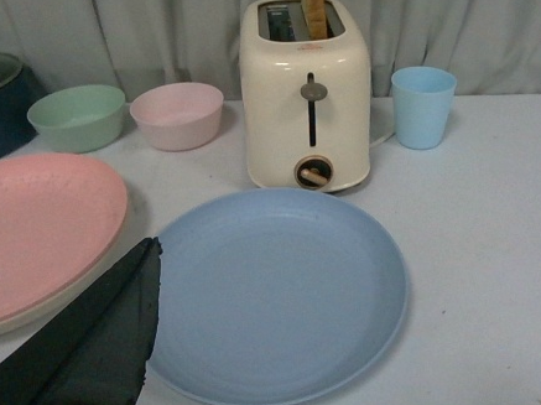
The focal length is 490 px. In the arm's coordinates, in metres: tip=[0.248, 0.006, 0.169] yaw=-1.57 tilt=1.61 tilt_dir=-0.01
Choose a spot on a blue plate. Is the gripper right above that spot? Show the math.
Blue plate: pixel (285, 281)
Going straight down, the gripper lands: below the image
Offset right in the image ≈ -0.029 m
Offset up in the image ≈ 0.237 m
Image right, in the arm's axes = (cos(yaw), sin(yaw)) = (cos(-1.57), sin(-1.57)) = (0.001, -1.000)
Image up, in the arm's axes = (-sin(yaw), cos(yaw)) = (1.000, 0.001)
Move = offset right · image right + offset up · image up = -0.029 · (0.001, -1.000) + 0.237 · (1.000, 0.001) = (0.237, 0.029) m
Target = tip + move = (0.248, 0.006) + (0.237, 0.029) = (0.485, 0.035) m
Length of the move = √(0.237² + 0.029²) = 0.239 m
Lined up (within 0.02 m)? 0.239 ≥ 0.02, so no
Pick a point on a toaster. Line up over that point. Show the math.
Toaster: pixel (305, 87)
Going straight down, the gripper lands: below the image
Offset right in the image ≈ -0.008 m
Offset up in the image ≈ 0.336 m
Image right, in the arm's axes = (cos(yaw), sin(yaw)) = (cos(-1.57), sin(-1.57)) = (0.001, -1.000)
Image up, in the arm's axes = (-sin(yaw), cos(yaw)) = (1.000, 0.001)
Move = offset right · image right + offset up · image up = -0.008 · (0.001, -1.000) + 0.336 · (1.000, 0.001) = (0.336, 0.008) m
Target = tip + move = (0.248, 0.006) + (0.336, 0.008) = (0.584, 0.014) m
Length of the move = √(0.336² + 0.008²) = 0.336 m
Lined up before the move (within 0.02 m)? 0.336 ≥ 0.02, so no
